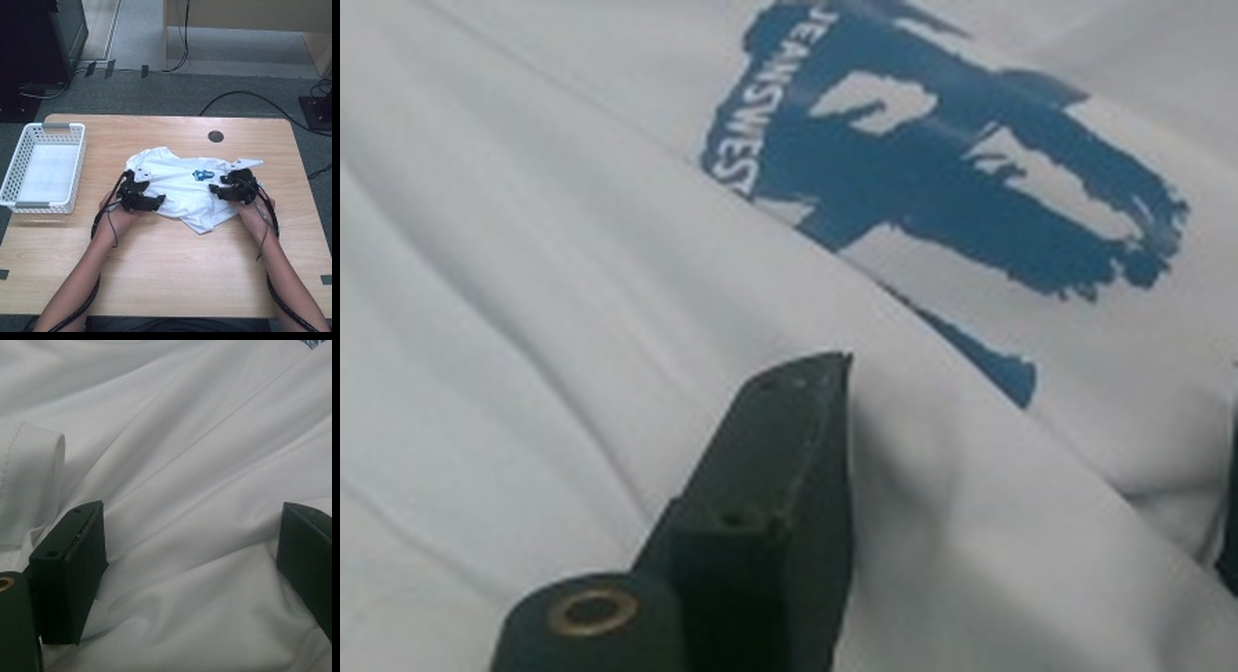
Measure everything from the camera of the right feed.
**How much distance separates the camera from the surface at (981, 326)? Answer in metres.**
about 0.113 metres

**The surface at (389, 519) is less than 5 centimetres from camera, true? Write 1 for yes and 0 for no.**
0

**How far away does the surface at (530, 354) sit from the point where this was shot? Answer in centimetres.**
about 12.1 centimetres

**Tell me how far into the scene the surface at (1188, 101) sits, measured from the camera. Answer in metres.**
about 0.131 metres

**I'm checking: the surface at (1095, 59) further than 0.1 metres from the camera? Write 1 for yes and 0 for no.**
1

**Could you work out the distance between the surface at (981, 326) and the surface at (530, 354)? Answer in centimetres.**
about 5.1 centimetres

